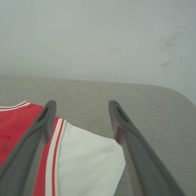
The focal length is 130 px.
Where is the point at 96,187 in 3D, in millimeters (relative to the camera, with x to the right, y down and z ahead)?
(-2, 122, 181)

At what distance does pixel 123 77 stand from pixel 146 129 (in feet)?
1.189

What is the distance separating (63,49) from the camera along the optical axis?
0.522 m

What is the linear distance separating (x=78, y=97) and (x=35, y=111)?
116mm

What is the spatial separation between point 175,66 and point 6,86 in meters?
0.636

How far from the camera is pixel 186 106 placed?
0.393 metres

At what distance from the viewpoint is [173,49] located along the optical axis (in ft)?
1.808

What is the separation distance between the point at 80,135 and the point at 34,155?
17.9cm

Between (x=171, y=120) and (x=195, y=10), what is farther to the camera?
(x=195, y=10)

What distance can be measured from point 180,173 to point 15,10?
639 millimetres

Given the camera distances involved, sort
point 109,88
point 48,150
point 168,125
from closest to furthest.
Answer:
point 48,150 → point 168,125 → point 109,88

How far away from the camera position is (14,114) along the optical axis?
240 millimetres

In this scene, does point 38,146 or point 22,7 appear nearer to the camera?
point 38,146

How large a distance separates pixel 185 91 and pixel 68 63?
56.1 centimetres

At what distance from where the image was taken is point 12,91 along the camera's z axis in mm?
323

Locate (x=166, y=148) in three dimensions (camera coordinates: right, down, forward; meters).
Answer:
(0.122, 0.091, 0.254)

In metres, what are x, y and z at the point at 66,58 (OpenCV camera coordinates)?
(-0.134, -0.167, 0.545)

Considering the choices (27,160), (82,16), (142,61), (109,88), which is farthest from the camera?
(142,61)

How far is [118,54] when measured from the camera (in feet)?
1.801

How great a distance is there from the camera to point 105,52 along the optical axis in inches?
21.31

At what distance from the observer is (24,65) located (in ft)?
1.802

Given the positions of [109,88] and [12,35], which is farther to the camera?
[12,35]

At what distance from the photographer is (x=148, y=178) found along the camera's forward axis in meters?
0.061
